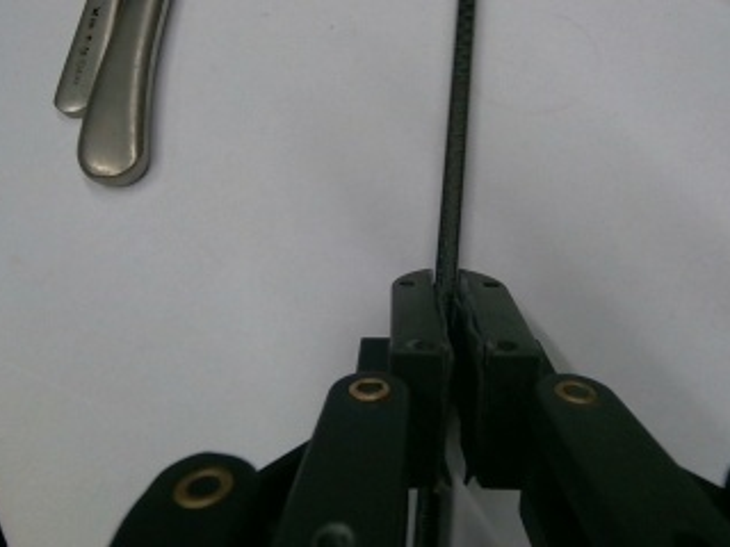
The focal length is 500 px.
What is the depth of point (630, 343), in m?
0.106
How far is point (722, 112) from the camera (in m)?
0.126
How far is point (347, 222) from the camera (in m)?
0.123
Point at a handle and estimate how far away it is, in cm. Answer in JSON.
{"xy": [115, 137], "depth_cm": 13.4}
